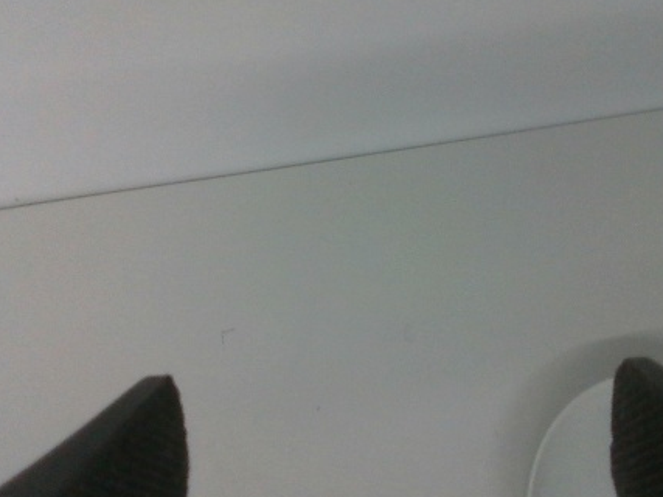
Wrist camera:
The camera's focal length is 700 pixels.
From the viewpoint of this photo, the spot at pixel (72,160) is 46.0 cm away.
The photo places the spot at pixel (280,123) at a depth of 47.0 cm.
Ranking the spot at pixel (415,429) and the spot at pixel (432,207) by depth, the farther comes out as the spot at pixel (432,207).
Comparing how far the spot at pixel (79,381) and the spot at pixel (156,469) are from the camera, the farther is the spot at pixel (79,381).
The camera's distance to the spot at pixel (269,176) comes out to 52.2 cm.
